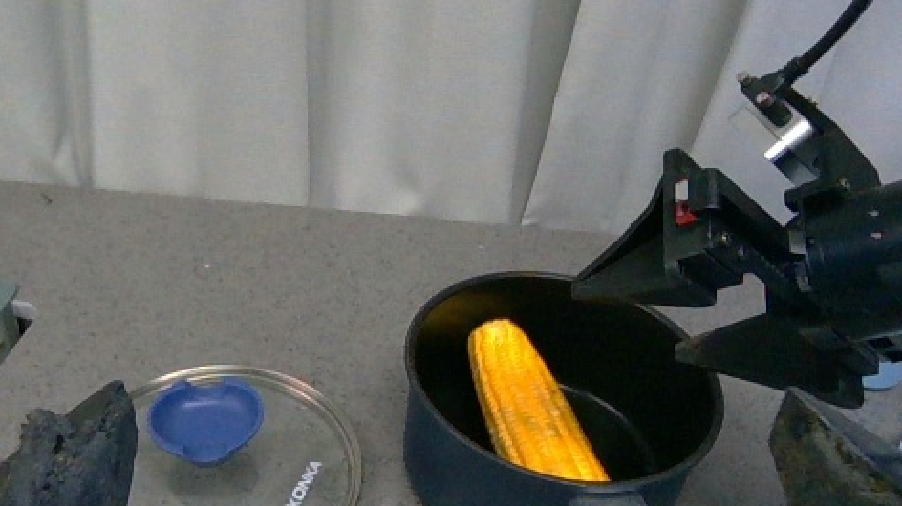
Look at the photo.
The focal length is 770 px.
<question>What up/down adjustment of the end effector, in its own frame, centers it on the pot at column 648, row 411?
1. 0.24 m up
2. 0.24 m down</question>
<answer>2. 0.24 m down</answer>
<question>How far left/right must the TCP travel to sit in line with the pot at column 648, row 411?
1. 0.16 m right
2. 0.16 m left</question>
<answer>1. 0.16 m right</answer>
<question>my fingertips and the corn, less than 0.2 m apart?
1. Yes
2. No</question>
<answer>2. No</answer>
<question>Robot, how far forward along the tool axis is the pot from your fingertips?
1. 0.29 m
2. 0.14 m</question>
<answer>1. 0.29 m</answer>
